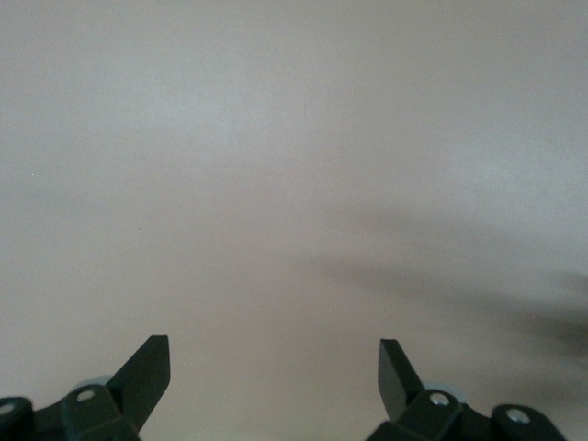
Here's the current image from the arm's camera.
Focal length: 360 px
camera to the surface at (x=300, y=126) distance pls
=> About 56.1 cm.
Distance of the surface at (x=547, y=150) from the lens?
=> About 54.9 cm.
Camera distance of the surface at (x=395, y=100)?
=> About 54.8 cm.
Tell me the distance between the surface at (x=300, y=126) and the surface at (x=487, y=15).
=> About 31.9 cm.
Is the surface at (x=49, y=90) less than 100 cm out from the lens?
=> Yes.
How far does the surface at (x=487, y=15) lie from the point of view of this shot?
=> About 52.2 cm.
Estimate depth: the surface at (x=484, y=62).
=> About 53.3 cm.
